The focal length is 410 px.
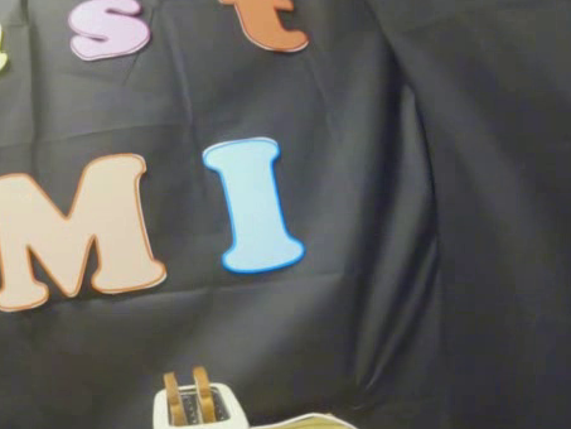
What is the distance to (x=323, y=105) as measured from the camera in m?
0.985

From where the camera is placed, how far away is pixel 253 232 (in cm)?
84.5

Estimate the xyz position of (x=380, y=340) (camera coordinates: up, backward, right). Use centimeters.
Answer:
(-30.1, -88.4, 23.5)

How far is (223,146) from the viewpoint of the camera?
2.841 ft

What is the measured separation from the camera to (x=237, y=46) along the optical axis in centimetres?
95.5

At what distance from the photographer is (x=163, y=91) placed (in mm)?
863

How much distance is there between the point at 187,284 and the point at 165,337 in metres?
0.129

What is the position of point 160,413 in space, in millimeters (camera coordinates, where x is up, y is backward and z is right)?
(-316, -485, -159)

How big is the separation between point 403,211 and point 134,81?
0.703 m

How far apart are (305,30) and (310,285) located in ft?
2.514

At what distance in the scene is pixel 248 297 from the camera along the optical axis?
31.90 inches

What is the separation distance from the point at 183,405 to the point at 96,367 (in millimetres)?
285

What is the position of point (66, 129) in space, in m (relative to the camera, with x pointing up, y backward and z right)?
(0.229, -0.767, -0.446)

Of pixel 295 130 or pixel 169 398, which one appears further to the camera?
pixel 295 130

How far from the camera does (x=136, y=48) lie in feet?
2.879

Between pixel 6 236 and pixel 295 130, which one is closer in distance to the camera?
pixel 6 236

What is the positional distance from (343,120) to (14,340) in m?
0.940

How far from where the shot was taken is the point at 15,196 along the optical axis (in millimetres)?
681

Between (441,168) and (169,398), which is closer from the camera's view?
(169,398)

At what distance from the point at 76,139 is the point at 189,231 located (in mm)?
332

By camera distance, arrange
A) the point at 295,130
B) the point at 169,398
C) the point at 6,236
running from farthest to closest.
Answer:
the point at 295,130, the point at 6,236, the point at 169,398

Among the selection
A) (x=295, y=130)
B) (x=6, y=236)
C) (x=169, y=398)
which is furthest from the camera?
(x=295, y=130)

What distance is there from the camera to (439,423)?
2.896ft
